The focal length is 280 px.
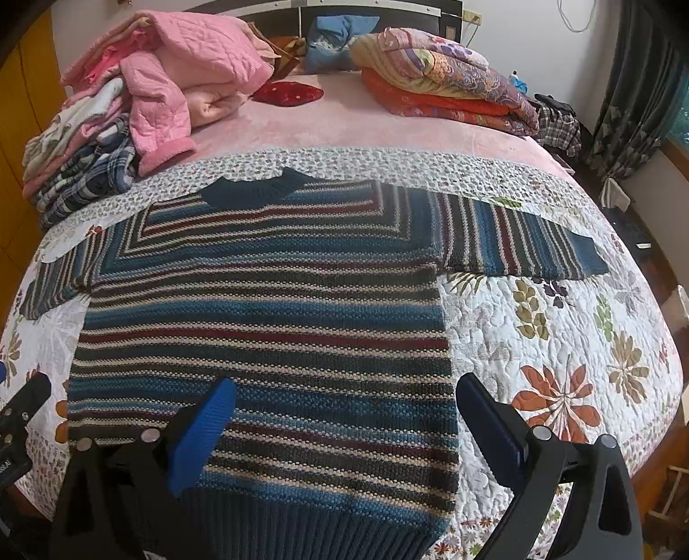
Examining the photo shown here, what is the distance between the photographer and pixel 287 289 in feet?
1.037

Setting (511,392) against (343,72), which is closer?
(511,392)

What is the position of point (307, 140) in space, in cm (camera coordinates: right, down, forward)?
(-8.5, -32.1, 57.2)

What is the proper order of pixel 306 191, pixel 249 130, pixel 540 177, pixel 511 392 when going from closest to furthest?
pixel 511 392 → pixel 306 191 → pixel 540 177 → pixel 249 130

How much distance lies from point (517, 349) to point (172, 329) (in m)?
0.410

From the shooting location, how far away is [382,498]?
0.182 meters

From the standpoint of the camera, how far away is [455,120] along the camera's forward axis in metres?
0.690

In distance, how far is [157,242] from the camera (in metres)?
0.371

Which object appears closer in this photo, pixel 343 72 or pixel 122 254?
pixel 122 254

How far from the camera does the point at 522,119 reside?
650mm

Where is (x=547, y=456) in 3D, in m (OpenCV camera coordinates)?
(0.059, 0.050, 0.051)

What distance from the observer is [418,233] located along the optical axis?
1.197 ft

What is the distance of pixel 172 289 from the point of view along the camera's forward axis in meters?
0.310

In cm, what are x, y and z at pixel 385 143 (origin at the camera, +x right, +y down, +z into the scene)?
(9.2, -30.8, 56.1)

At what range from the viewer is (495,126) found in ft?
2.230

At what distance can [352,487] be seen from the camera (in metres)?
0.190

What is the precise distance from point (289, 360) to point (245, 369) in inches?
1.86

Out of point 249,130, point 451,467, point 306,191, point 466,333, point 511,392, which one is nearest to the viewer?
point 451,467

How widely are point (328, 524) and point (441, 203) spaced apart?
0.441 metres

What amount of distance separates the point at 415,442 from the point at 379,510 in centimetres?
7.2

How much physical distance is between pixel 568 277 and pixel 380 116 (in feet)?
2.023

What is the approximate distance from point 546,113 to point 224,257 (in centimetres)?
223.4

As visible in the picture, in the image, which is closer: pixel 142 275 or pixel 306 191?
pixel 142 275
